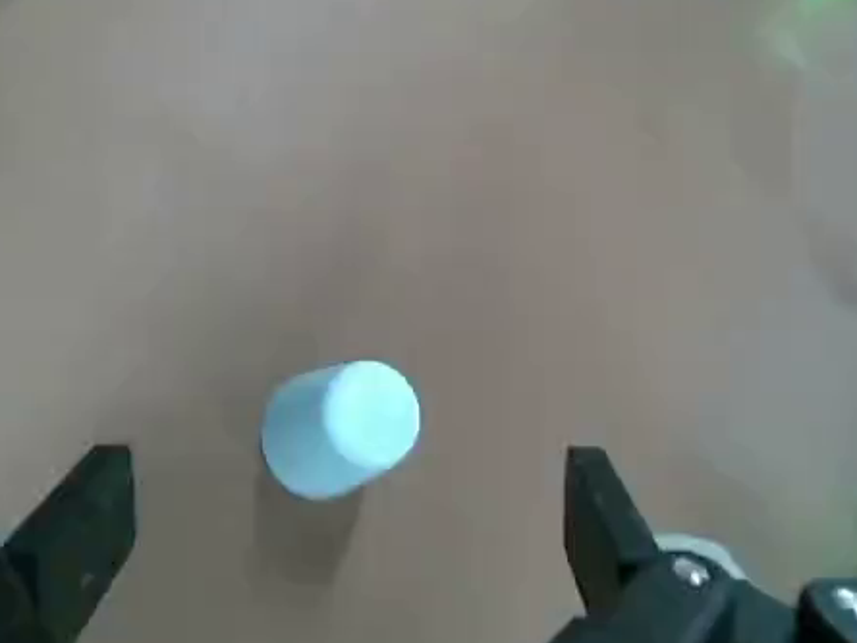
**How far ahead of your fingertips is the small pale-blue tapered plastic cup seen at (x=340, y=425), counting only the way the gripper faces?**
Approx. 222 millimeters.

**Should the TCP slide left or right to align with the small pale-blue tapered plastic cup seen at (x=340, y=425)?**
Easy: left.

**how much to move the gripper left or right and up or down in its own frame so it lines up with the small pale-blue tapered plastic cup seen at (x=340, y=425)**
You'd move 23 millimeters left and 86 millimeters down.

